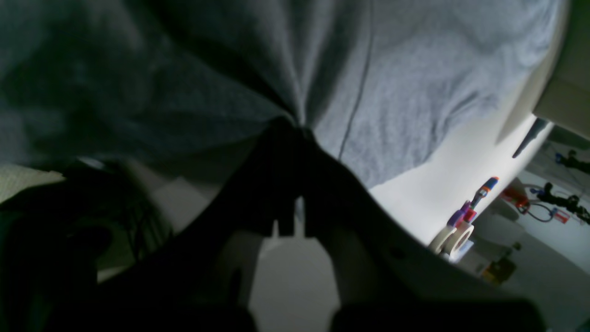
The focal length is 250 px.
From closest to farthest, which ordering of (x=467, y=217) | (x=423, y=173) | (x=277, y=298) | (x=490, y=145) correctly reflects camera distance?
(x=277, y=298) < (x=423, y=173) < (x=490, y=145) < (x=467, y=217)

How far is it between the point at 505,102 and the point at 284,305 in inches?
19.09

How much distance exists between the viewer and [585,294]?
3.154m

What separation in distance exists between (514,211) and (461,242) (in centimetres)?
386.0

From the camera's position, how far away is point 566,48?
0.521 m

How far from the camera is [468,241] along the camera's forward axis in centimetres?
86.8

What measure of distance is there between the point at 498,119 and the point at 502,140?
161 millimetres

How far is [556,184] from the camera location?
1.543 m

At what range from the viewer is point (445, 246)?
78.0 cm

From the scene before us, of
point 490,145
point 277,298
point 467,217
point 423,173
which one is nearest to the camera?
point 277,298

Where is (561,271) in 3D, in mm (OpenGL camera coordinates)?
(3541, -1396, -3294)

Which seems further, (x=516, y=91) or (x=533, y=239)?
(x=533, y=239)

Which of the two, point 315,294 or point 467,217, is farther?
point 467,217

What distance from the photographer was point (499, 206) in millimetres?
3717

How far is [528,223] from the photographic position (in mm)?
3511

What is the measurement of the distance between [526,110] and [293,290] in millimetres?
674

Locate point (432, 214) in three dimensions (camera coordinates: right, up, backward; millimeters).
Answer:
(293, -102, -540)

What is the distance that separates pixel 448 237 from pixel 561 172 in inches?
53.85

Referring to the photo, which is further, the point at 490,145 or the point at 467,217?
the point at 467,217

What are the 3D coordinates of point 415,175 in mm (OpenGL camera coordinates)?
(159, -13, -337)

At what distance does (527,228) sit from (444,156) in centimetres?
443.3

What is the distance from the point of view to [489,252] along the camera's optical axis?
373.4 centimetres

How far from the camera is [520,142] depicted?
762mm
